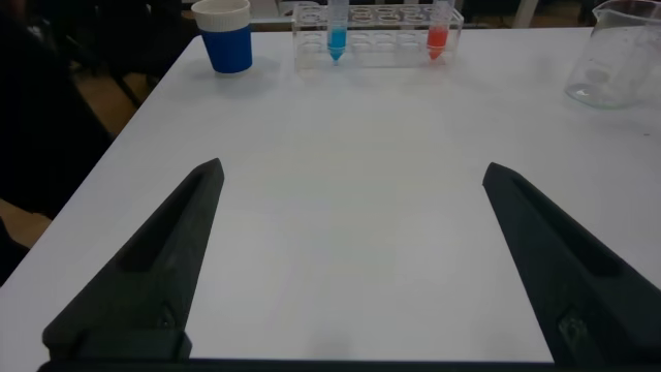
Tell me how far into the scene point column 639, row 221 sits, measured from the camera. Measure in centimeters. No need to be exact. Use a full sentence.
The estimated depth of point column 639, row 221 from the camera is 29 cm.

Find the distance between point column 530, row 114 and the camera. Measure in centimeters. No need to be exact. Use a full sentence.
Point column 530, row 114 sits 41 cm from the camera.

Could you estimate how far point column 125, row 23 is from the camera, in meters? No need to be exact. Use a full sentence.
Along the camera's viewing axis, point column 125, row 23 is 1.38 m out.

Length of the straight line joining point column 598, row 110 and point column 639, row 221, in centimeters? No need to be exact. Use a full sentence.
Between point column 598, row 110 and point column 639, row 221, the distance is 19 cm.

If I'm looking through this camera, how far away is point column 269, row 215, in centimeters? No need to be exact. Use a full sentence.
The depth of point column 269, row 215 is 30 cm.

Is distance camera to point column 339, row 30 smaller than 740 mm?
Yes.

